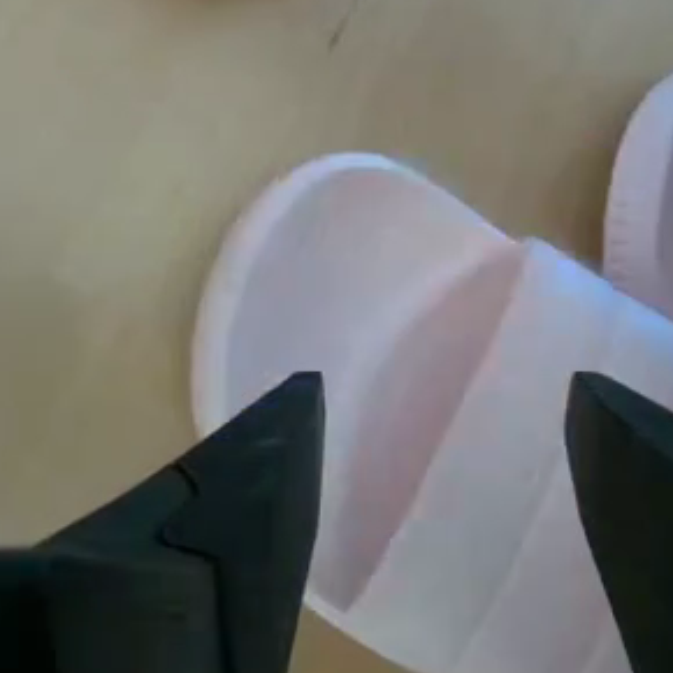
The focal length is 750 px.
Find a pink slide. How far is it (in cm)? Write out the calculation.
Pixel: (509, 613)
Edge pixels: (341, 627), (566, 256)
Apparent size = √((566 - 341)² + (627 - 256)²) = 434 px
Physical size ≈ 8.5 cm
Distance from the camera = focal length · physical size / apparent size = 750 · 8.5 / 434 = 14.7 cm
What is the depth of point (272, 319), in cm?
16.1
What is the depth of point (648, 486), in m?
0.078
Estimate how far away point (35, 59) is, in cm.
15.9
